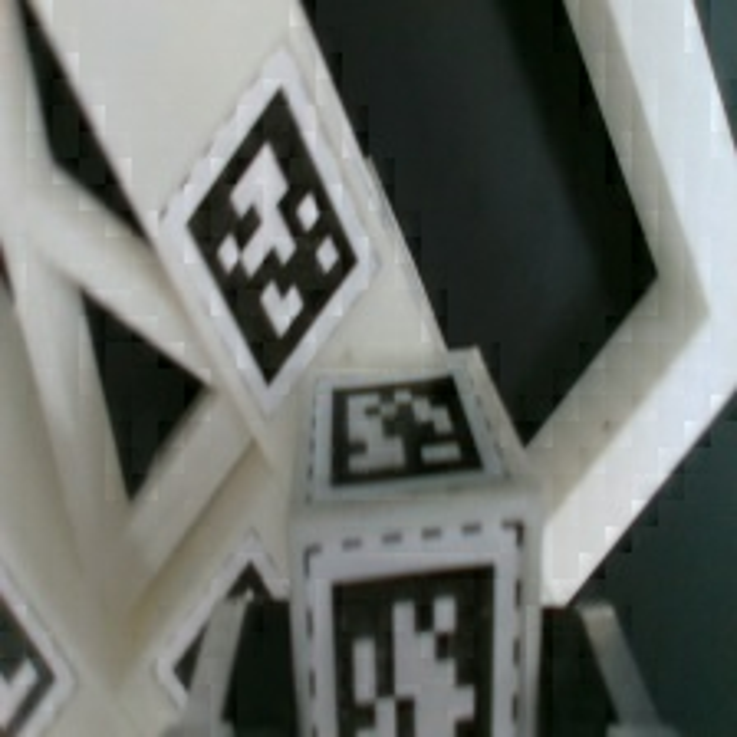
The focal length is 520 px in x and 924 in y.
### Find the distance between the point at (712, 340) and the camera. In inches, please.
Somewhere near 6.8 inches.

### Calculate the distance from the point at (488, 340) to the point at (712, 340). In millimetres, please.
I get 73 millimetres.

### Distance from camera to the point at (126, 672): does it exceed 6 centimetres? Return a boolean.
True

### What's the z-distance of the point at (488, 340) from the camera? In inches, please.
Approximately 7.8 inches.

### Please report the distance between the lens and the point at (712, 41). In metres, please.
Its depth is about 0.185 metres.

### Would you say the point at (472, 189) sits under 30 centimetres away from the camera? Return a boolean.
True

